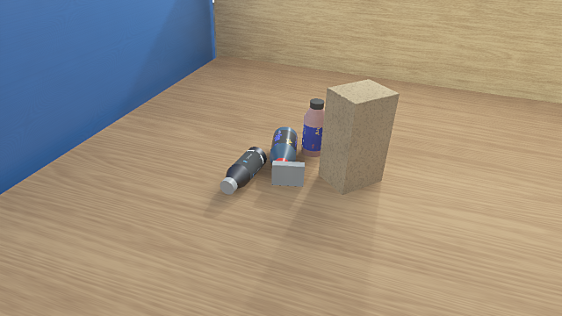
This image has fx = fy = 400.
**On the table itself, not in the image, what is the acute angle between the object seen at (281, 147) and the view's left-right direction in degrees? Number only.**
86

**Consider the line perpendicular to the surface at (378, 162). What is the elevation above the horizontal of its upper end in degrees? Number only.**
0

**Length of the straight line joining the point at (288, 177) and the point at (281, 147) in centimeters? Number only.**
6.8

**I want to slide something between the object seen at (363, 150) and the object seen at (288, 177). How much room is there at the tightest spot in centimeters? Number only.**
4.2

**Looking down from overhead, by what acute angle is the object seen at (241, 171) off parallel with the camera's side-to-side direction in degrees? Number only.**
66

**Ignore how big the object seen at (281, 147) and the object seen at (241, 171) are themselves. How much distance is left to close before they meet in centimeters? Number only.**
0.6

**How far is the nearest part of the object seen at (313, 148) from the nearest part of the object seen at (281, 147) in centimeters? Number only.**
1.0

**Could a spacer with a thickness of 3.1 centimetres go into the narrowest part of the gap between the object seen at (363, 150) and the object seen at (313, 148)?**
yes

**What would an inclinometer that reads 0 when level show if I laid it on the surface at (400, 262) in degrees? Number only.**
0

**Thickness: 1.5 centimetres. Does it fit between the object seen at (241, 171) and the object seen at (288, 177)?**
yes

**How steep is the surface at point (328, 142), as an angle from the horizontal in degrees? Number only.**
90

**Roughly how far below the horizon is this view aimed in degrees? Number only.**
32

